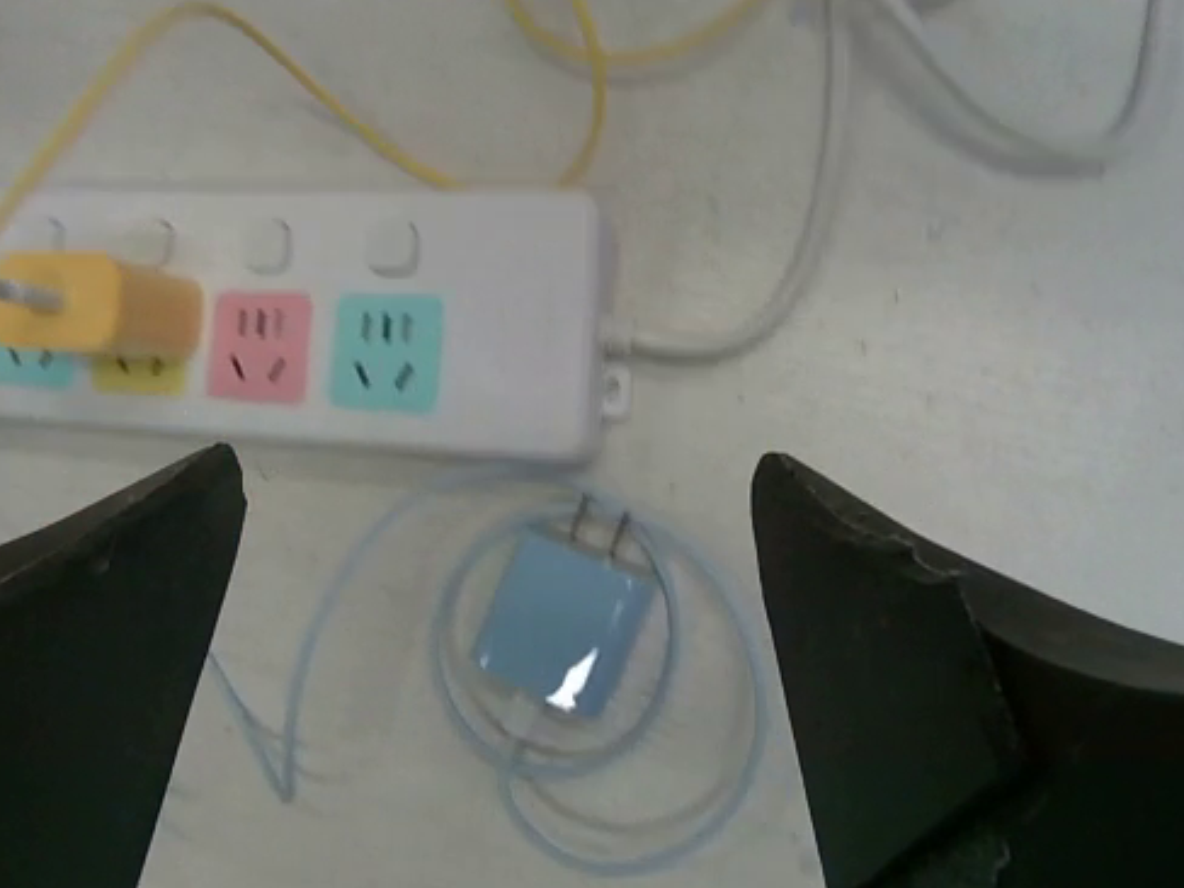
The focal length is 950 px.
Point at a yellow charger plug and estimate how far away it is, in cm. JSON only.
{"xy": [122, 309], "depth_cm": 25.8}
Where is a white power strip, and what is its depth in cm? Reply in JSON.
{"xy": [396, 321], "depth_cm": 28.0}
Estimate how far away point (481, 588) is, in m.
0.30
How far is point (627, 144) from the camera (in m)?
0.30
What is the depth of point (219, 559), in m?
0.14
